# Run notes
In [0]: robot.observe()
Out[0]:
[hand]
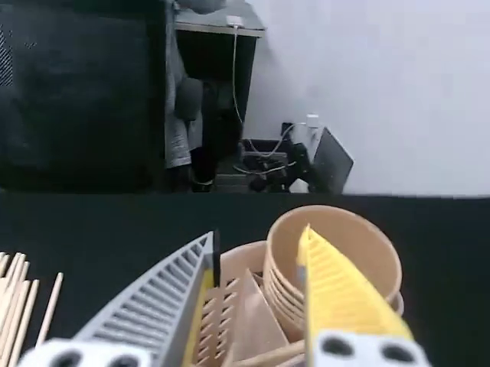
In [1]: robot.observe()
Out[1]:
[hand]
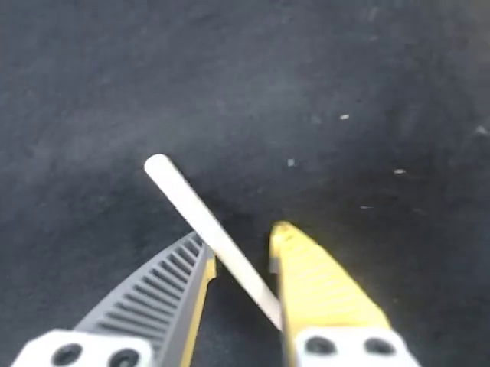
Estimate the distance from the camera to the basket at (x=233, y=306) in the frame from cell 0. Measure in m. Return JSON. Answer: {"result_m": 0.259}
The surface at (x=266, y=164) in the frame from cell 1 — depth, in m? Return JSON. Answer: {"result_m": 0.115}
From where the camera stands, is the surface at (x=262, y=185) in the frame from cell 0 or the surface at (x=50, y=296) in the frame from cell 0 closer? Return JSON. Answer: {"result": "surface at (x=50, y=296) in the frame from cell 0"}
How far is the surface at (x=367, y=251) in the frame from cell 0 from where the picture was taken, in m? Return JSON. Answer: {"result_m": 0.227}
